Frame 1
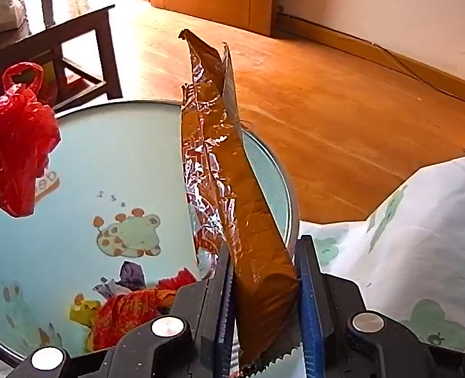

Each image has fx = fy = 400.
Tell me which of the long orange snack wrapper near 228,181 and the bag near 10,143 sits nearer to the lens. long orange snack wrapper
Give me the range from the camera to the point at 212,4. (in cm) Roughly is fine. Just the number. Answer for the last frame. 180
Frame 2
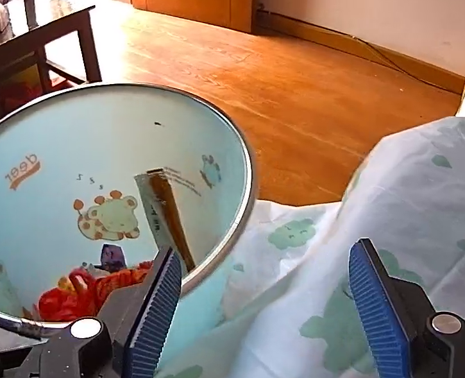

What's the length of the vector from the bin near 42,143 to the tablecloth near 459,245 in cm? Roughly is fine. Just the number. 32
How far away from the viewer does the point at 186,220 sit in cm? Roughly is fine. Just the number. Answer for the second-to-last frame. 37
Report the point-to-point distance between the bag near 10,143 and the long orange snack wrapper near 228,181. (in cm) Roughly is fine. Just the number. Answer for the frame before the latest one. 13
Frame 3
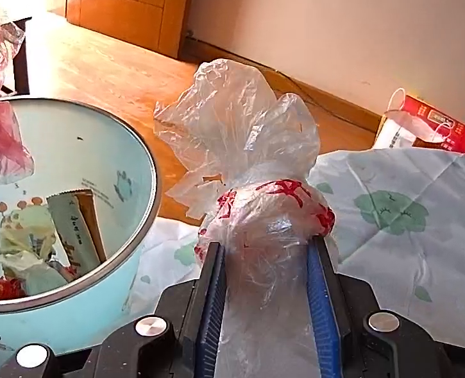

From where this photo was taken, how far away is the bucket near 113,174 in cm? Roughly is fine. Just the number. 35
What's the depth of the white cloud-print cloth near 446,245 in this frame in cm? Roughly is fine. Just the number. 27
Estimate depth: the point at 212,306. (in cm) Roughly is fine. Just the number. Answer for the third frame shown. 9
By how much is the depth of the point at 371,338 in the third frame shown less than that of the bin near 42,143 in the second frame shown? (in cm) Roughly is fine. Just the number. 24
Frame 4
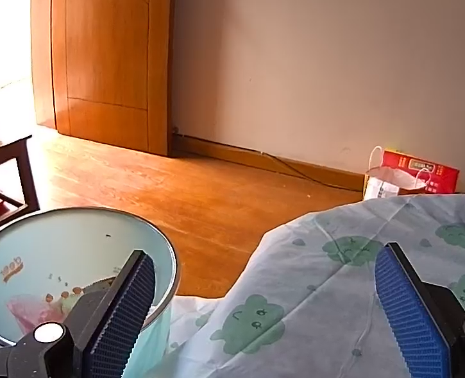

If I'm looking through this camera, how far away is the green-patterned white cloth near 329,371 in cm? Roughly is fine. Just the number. 25
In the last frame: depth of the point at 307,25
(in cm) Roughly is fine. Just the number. 159
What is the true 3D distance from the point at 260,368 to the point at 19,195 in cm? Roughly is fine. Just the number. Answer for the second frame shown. 26
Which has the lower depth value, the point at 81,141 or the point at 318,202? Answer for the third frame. point at 318,202
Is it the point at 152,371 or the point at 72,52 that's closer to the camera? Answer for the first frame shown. point at 152,371
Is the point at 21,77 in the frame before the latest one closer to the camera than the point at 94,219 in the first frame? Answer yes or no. No
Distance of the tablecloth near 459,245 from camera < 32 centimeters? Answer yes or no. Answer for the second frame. Yes
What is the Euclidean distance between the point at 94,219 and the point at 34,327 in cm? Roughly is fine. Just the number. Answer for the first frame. 12
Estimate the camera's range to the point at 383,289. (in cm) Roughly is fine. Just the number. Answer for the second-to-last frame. 23
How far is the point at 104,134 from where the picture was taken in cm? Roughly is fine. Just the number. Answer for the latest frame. 210
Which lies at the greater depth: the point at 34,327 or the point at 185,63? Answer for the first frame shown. point at 185,63
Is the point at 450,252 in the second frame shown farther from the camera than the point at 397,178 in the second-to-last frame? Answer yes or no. No
